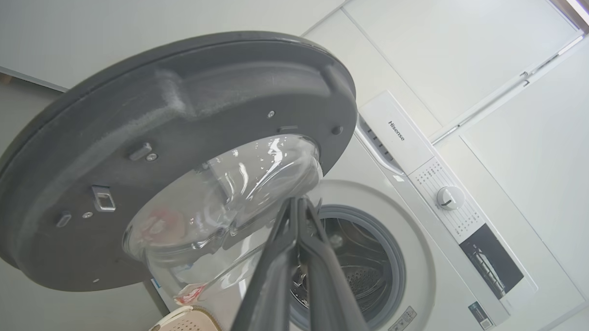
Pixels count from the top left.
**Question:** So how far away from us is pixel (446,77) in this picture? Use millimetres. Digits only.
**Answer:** 836

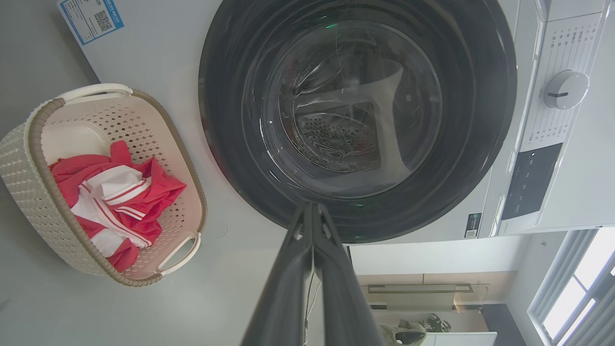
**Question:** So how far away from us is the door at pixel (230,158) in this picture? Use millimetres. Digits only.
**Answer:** 392

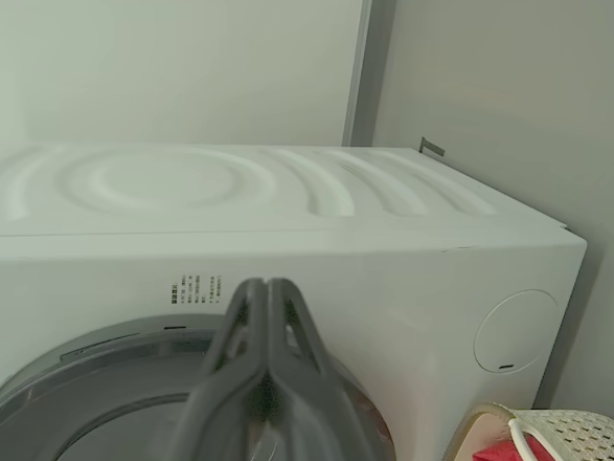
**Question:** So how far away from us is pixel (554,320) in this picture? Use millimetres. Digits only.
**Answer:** 527

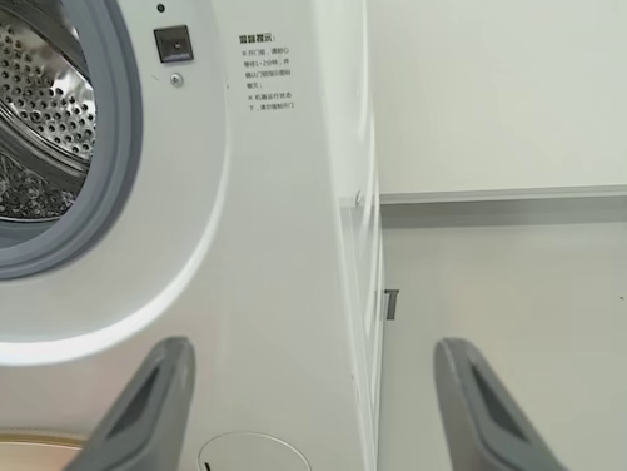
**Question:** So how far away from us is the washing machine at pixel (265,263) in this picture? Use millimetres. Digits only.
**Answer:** 411

